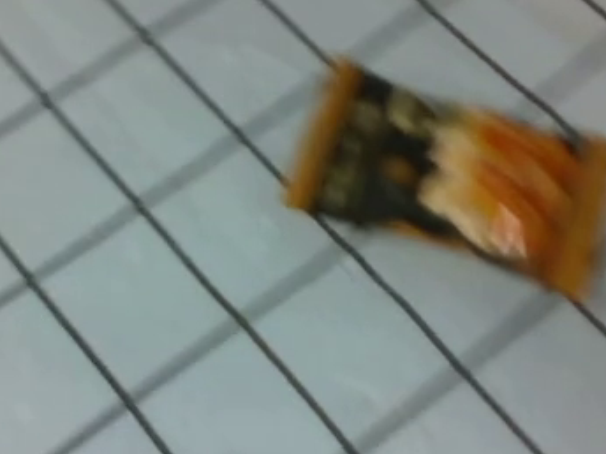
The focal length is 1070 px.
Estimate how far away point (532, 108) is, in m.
0.330
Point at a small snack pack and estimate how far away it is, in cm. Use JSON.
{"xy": [471, 180], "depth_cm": 29.8}
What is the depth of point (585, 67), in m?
0.336
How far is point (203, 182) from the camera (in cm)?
32.1
